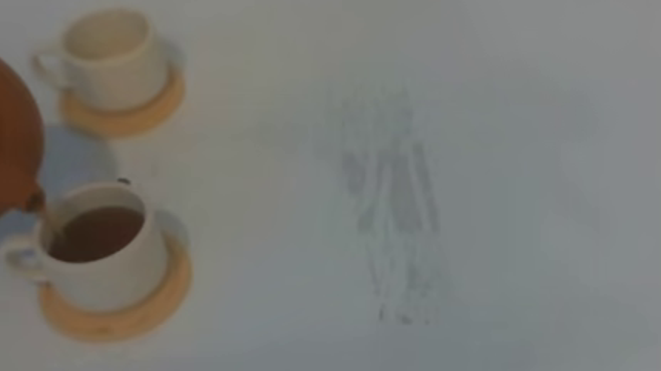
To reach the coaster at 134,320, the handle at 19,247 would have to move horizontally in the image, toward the right.
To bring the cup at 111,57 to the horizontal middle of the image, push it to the right.
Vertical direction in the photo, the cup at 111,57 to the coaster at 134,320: down.
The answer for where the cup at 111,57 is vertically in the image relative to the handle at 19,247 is up.
